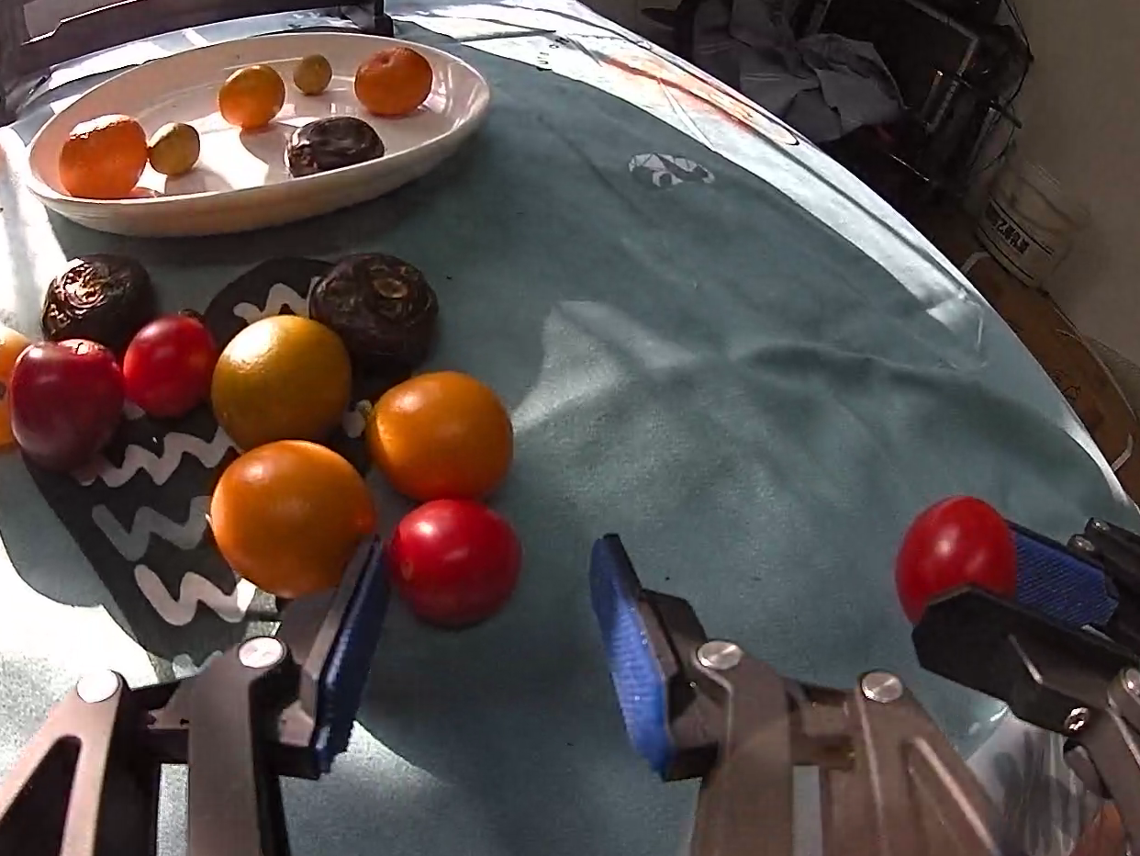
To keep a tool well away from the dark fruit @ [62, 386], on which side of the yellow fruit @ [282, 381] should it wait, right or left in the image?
right

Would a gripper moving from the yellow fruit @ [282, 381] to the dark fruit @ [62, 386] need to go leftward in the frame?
yes

